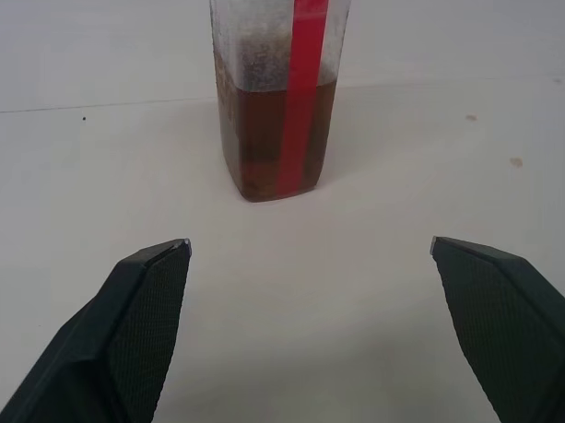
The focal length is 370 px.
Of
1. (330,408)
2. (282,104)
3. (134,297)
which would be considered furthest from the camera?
(282,104)

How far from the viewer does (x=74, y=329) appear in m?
0.062

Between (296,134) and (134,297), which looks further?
(296,134)

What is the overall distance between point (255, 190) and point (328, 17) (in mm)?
78

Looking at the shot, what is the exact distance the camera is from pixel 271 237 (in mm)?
163

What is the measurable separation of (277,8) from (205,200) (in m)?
0.090

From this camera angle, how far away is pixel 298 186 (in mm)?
177

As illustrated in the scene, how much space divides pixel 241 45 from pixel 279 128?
1.42 inches

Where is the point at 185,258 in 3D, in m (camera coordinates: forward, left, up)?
(0.099, 0.026, -0.013)

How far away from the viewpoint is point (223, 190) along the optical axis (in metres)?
0.181

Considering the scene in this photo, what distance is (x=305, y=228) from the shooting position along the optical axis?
0.168 metres

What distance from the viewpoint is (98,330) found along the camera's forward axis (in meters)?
0.061

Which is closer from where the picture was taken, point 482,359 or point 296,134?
point 482,359

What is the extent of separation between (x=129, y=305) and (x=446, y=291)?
0.253ft

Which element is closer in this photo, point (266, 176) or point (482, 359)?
point (482, 359)

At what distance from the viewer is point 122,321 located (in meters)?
0.063

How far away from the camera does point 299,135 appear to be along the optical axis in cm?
15.6

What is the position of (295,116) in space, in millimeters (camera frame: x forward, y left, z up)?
(150, -5, 39)

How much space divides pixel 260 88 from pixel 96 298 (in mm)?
98

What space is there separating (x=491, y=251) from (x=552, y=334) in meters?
0.026

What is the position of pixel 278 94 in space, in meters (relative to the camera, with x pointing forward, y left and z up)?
(0.141, 0.001, 0.045)

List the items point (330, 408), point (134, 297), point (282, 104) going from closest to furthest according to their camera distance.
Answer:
point (134, 297), point (330, 408), point (282, 104)

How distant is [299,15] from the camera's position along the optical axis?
12.3 centimetres
